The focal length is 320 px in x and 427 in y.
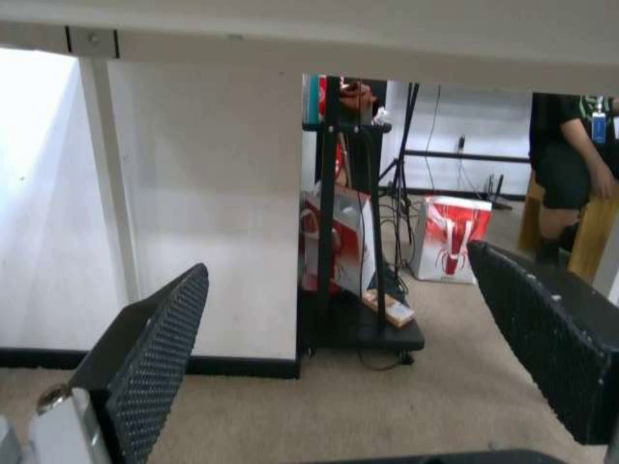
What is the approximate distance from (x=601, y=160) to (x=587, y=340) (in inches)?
78.83

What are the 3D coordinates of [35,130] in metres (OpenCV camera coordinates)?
(-0.684, -0.200, 0.754)

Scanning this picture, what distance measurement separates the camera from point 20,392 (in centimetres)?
86.4

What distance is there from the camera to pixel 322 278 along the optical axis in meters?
1.01

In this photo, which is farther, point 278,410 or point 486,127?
point 486,127

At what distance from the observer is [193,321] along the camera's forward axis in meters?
0.10

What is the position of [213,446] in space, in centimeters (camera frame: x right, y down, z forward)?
(-24.5, 38.7, 77.0)

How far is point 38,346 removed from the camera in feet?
3.01

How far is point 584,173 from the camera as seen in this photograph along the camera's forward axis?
150.8cm

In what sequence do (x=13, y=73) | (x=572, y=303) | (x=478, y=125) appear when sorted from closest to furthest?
(x=572, y=303) < (x=13, y=73) < (x=478, y=125)

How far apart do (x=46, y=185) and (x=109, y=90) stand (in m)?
0.29

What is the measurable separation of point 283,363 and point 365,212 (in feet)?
1.50

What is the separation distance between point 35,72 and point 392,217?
6.466 feet

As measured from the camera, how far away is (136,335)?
0.249 ft

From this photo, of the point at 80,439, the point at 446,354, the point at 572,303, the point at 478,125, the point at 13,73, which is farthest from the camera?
the point at 478,125

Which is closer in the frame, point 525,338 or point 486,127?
point 525,338

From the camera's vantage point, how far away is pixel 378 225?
0.99 meters

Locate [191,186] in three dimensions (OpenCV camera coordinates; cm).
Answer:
(-30.9, -9.9, 80.2)

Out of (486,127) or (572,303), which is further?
(486,127)

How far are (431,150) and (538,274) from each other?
3022 mm

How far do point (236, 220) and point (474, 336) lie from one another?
0.96 meters

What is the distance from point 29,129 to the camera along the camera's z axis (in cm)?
75.3

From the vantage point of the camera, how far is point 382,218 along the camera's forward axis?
7.231 feet
